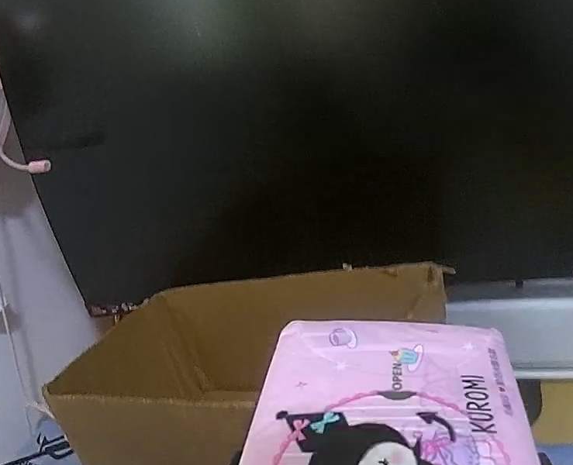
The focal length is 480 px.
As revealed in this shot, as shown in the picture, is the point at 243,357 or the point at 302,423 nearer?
the point at 302,423

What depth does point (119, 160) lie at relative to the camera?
0.37m

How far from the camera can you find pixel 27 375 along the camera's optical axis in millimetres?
488

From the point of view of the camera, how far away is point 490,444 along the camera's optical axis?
3.34 inches

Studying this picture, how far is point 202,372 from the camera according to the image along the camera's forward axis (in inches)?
16.13

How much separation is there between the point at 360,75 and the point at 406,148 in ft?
0.17

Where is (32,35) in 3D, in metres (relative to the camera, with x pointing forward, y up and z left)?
(0.350, 0.180, 0.226)

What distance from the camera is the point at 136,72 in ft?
1.08

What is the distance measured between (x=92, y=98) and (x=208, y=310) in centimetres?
19.8

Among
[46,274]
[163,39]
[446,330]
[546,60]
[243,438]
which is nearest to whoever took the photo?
[446,330]

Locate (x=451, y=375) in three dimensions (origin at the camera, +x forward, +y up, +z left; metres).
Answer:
(0.106, -0.034, -0.039)

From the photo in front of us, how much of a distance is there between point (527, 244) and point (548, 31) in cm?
13.5

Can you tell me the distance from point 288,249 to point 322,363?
226 millimetres

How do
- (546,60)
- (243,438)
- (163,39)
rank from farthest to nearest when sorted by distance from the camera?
(163,39) > (546,60) > (243,438)

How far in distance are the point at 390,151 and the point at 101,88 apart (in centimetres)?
22.7

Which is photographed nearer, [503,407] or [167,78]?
[503,407]

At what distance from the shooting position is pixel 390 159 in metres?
0.29

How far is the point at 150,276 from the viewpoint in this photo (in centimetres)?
40.5

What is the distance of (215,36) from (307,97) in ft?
0.25

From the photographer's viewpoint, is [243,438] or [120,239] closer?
[243,438]

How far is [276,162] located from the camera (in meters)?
0.32

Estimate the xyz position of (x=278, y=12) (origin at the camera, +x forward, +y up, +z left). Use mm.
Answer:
(277, 137, 11)

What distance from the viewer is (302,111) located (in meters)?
0.30
